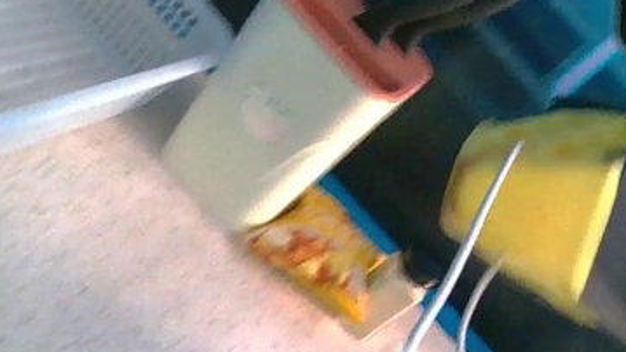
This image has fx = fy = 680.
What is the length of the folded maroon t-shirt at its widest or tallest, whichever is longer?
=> No folded maroon t-shirt in view.
